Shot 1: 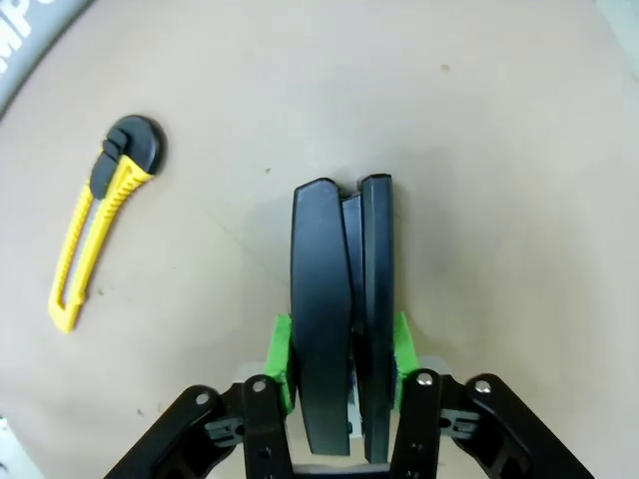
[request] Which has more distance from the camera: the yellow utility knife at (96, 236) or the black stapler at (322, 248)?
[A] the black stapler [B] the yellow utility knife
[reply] [B] the yellow utility knife
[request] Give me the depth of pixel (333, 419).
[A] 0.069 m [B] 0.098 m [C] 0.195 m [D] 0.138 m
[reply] [D] 0.138 m
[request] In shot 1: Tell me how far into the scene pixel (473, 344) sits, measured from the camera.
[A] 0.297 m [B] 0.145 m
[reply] [B] 0.145 m
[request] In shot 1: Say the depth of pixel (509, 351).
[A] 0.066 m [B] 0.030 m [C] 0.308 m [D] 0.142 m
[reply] [D] 0.142 m
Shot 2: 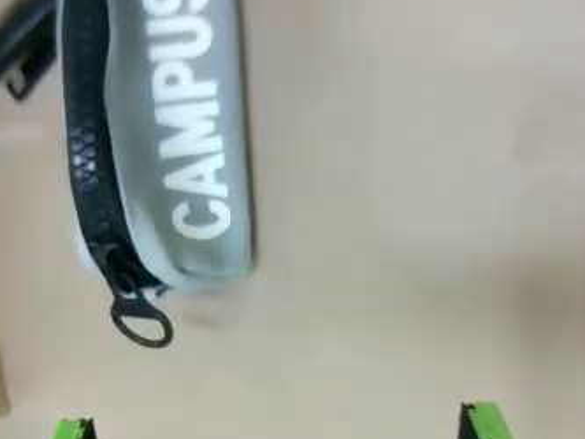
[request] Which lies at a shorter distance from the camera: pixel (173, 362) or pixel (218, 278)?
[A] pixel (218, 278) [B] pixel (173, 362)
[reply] [A] pixel (218, 278)
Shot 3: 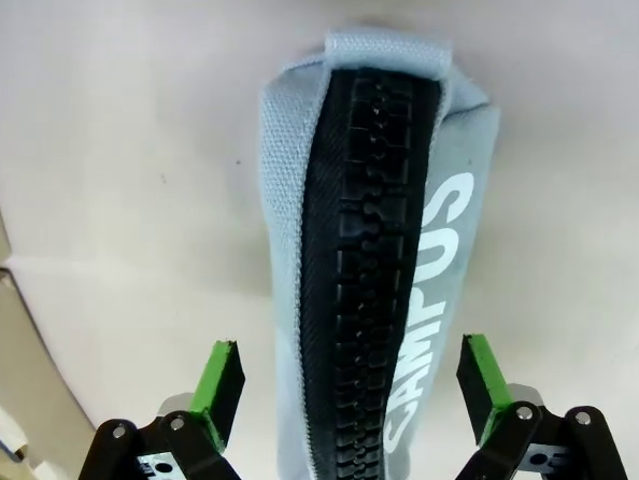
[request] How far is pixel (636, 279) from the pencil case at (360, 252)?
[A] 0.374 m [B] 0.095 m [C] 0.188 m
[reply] [C] 0.188 m
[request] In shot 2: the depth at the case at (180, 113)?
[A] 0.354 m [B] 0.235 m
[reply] [A] 0.354 m
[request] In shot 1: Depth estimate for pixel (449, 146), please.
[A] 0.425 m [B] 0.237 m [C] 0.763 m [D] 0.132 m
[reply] [D] 0.132 m
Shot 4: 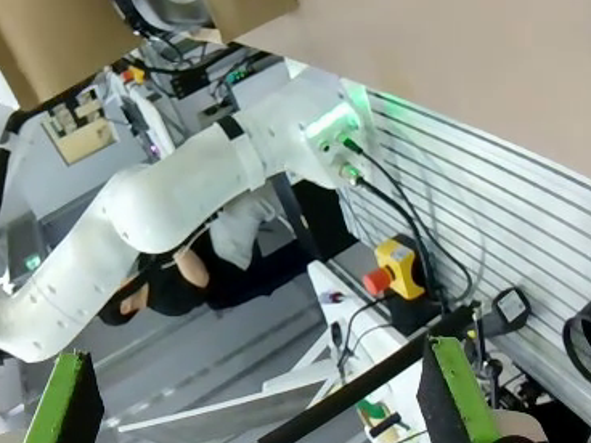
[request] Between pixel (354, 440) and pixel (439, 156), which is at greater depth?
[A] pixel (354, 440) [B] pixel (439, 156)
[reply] [A] pixel (354, 440)
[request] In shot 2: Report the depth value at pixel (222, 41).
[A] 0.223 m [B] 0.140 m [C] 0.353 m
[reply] [C] 0.353 m
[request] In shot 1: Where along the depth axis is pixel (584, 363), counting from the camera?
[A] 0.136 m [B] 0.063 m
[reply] [A] 0.136 m
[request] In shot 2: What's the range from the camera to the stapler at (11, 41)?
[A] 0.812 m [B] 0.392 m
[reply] [B] 0.392 m
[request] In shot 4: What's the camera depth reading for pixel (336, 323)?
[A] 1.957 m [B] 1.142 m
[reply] [B] 1.142 m
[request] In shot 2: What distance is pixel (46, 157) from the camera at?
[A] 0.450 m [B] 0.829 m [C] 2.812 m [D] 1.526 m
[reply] [A] 0.450 m
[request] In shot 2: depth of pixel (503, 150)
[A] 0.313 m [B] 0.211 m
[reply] [A] 0.313 m
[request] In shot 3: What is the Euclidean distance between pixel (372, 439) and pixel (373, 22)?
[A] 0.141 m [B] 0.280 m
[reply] [A] 0.141 m
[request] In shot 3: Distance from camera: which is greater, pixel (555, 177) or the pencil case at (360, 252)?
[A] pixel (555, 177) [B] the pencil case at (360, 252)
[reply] [A] pixel (555, 177)
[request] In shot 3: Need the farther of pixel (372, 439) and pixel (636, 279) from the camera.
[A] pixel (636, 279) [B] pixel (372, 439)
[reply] [A] pixel (636, 279)
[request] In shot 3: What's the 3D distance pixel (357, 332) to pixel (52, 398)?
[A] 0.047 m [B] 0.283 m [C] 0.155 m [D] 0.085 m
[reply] [B] 0.283 m
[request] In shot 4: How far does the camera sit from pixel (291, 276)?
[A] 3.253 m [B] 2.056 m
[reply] [A] 3.253 m
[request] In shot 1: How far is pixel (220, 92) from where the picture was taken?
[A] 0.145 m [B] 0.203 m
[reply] [A] 0.145 m
